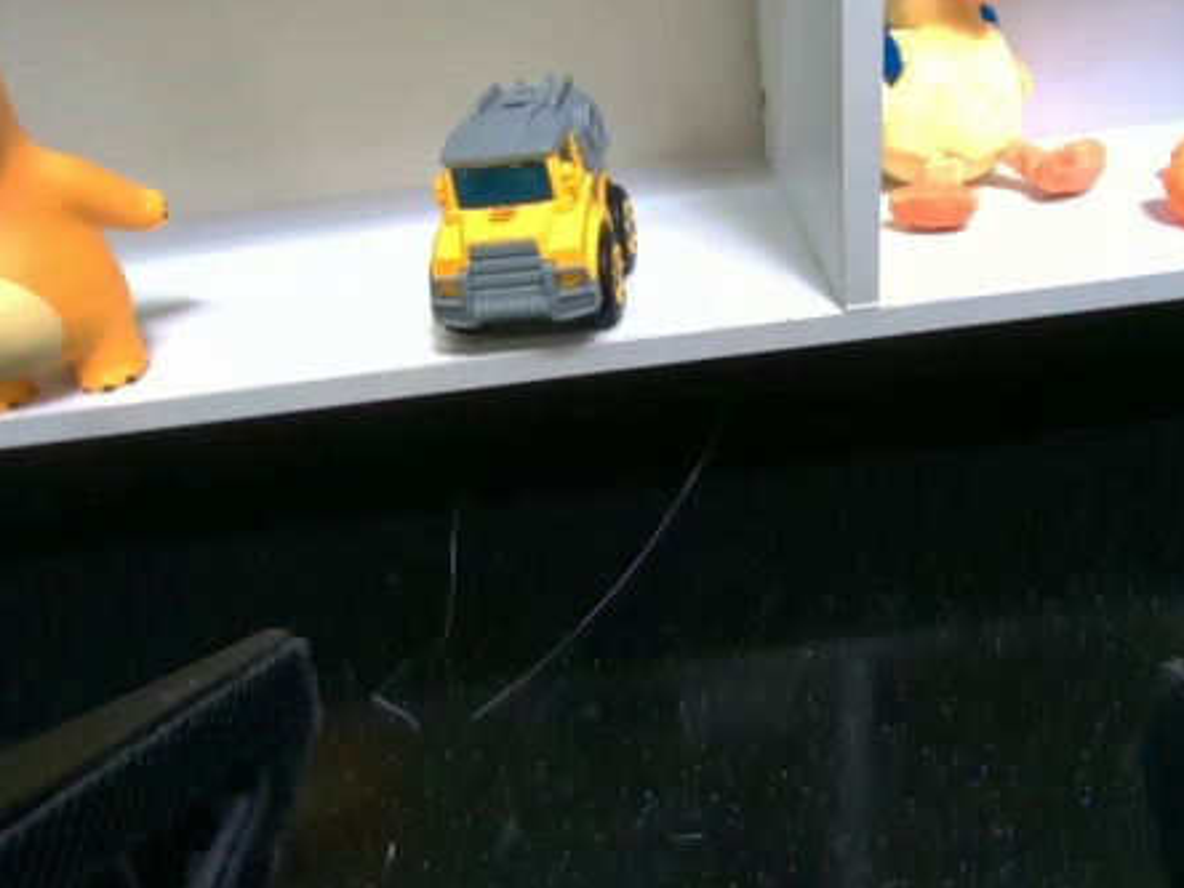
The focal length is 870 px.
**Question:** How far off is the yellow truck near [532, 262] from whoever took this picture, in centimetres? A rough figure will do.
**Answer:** 28

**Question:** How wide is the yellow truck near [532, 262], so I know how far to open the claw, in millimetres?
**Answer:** 68

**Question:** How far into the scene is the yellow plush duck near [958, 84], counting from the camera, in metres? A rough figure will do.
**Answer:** 0.34

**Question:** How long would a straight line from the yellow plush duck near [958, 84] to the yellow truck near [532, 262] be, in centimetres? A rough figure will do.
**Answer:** 19

